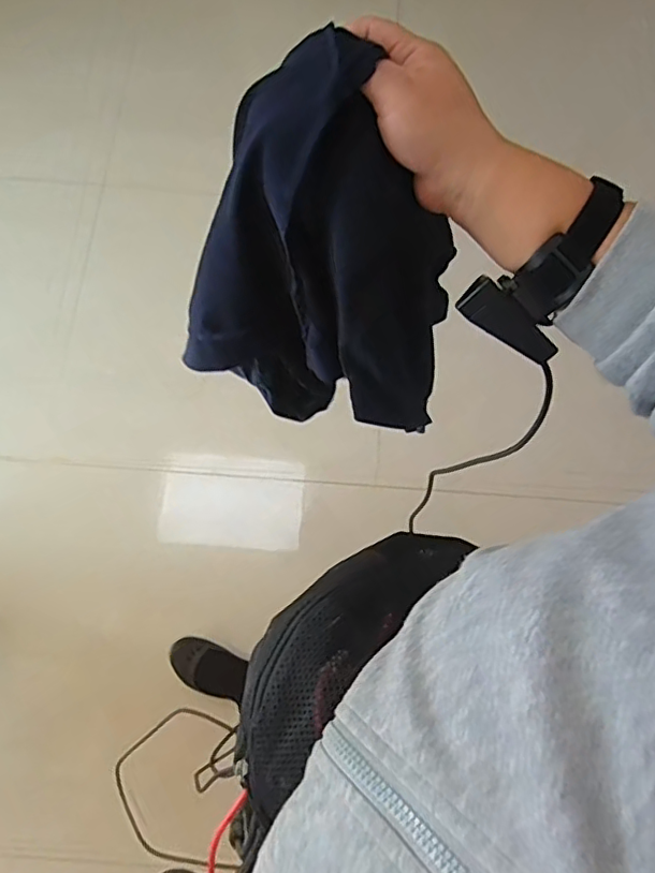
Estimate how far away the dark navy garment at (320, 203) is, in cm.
48.1
